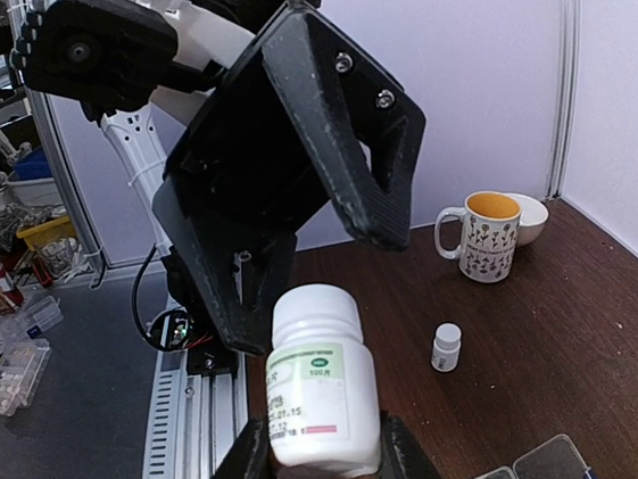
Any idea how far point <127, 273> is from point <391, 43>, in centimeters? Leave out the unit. 64.0
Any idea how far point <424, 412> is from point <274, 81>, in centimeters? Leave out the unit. 40.0
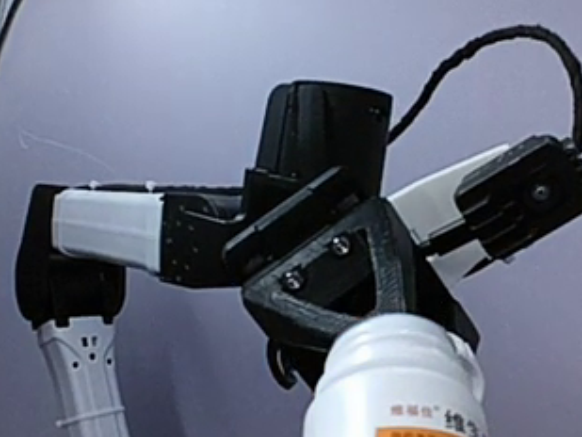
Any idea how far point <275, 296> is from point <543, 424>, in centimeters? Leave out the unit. 66.7
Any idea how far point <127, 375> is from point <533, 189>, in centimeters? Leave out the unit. 60.0
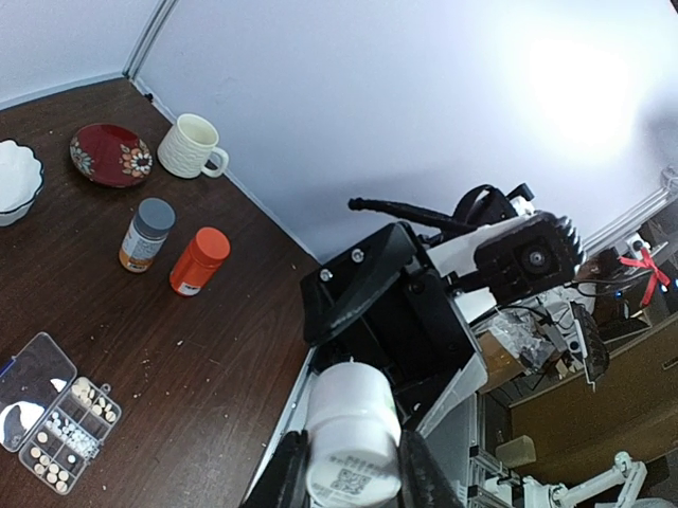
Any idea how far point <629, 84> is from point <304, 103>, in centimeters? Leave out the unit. 65.4
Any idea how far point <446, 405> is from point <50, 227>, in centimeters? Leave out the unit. 52.7
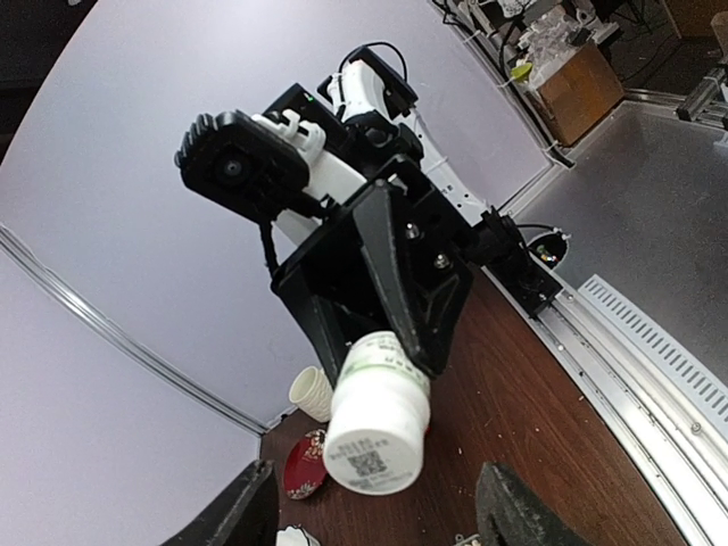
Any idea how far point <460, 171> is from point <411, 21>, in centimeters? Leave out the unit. 32.1
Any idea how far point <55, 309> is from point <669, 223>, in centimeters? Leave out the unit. 125.2
